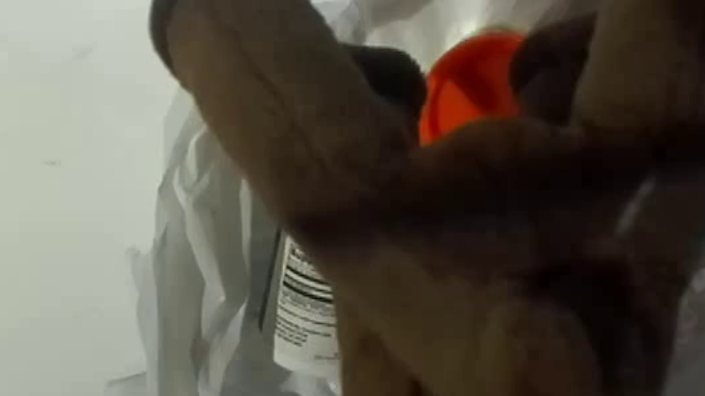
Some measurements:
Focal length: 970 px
Question: From where the camera sits, does pixel (76, 343) lie nearer than pixel (287, 262)? (Y/N)
Answer: N

Question: Let me know whether pixel (96, 205) is farther from the camera than 23cm. (Y/N)
Answer: Y

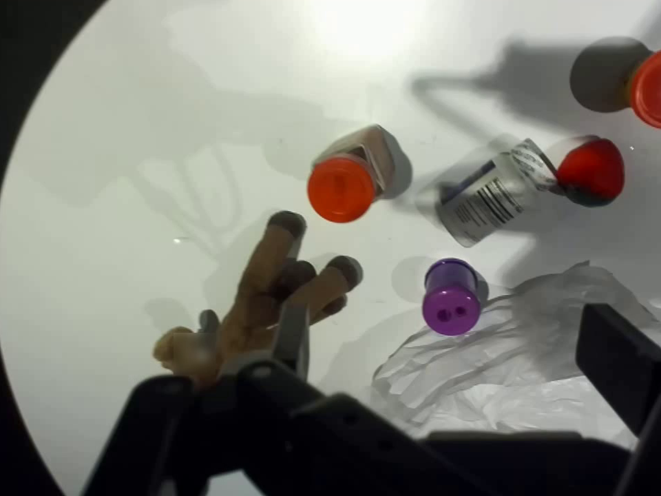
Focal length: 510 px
Question: From where the camera sits, does the purple two-hole pencil sharpener at (452, 300) lie nearer than pixel (287, 379)? (Y/N)
Answer: N

Question: Let me know whether pixel (231, 54) is farther from the camera than 50cm. (Y/N)
Answer: N

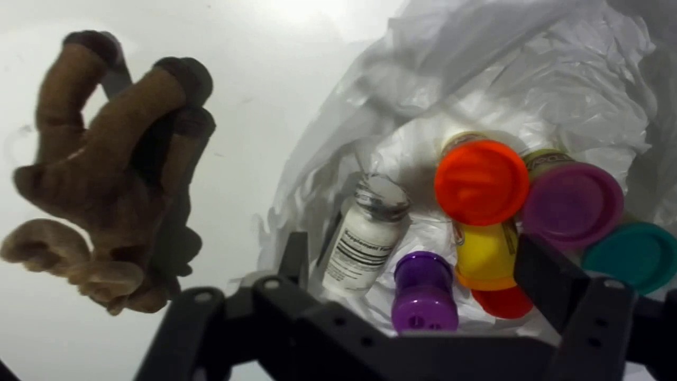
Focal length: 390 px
Question: From where the camera sits, does pixel (207, 121) lie nearer than the orange-lidded tub at (481, 182)? (Y/N)
Answer: N

Question: Let me know whether the white supplement bottle at (365, 246) is farther from the camera than 10cm. (Y/N)
Answer: Y

